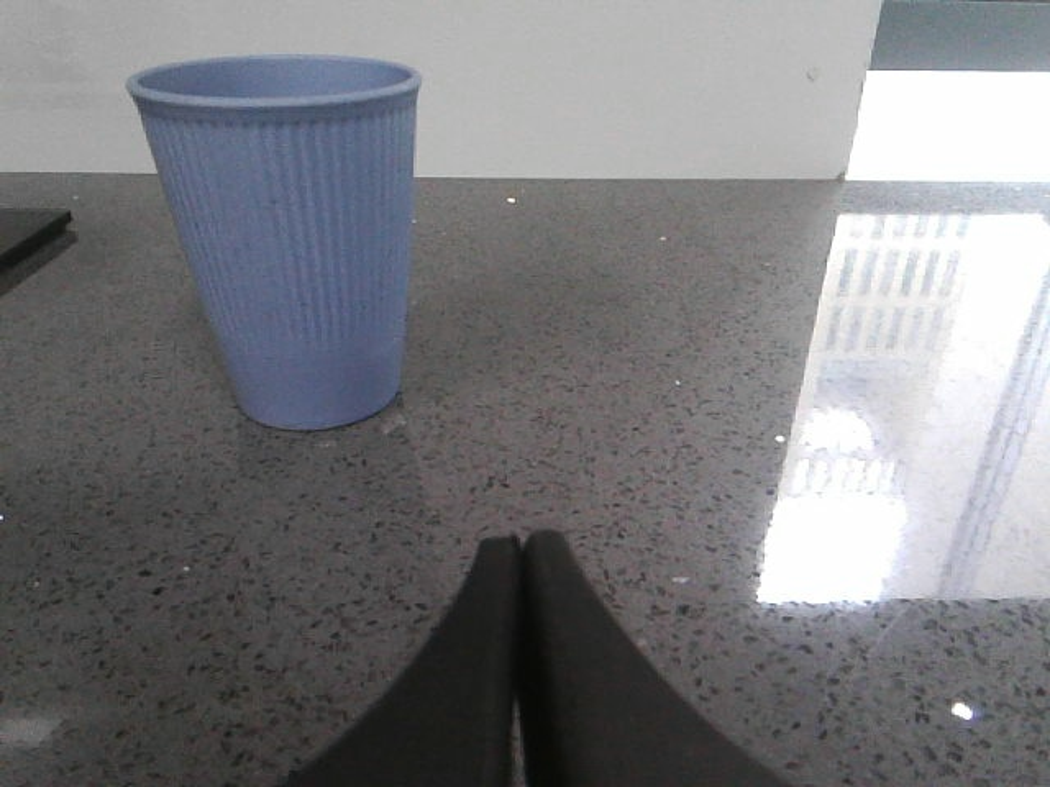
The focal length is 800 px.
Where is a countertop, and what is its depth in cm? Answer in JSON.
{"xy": [624, 377], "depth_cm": 30.7}
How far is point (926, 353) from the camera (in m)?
0.33
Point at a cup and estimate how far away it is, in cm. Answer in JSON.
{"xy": [287, 246], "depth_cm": 22.0}
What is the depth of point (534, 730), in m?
0.08
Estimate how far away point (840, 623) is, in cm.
19.9
